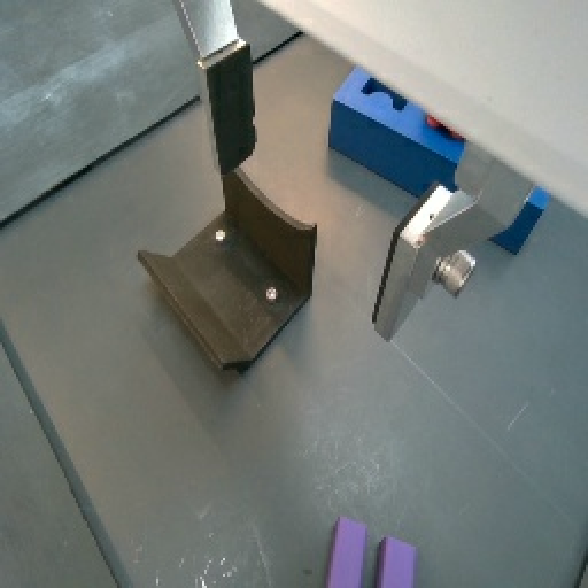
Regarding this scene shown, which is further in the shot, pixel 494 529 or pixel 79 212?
pixel 79 212

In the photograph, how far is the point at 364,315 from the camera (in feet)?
1.100

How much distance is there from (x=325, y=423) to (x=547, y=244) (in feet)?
0.936

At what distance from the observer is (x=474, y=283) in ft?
1.160

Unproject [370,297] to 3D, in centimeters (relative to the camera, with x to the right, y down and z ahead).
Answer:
(8.0, 0.2, 34.4)

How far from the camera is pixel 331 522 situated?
0.259 meters

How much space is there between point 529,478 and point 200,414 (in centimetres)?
26.0

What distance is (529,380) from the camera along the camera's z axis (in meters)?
0.309

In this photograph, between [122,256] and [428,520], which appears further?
[122,256]

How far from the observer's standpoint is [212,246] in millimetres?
359

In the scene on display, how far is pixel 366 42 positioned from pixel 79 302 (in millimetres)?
346

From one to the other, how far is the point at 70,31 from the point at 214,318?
1.022ft

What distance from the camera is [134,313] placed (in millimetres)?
334

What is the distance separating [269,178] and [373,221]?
12.4 centimetres

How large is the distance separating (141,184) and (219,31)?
11.75 inches

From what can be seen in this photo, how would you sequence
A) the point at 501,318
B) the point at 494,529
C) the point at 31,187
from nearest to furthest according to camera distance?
1. the point at 494,529
2. the point at 501,318
3. the point at 31,187

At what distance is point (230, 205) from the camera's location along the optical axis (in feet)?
1.206

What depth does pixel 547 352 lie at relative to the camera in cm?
32.0

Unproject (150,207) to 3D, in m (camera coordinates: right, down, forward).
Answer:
(-0.150, -0.071, 0.393)

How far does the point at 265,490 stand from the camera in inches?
10.58

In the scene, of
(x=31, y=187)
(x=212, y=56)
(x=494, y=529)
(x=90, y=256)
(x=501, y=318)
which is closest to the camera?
(x=212, y=56)

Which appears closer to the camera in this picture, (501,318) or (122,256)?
(501,318)

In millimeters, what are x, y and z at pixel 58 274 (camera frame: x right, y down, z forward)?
(-227, -15, 353)
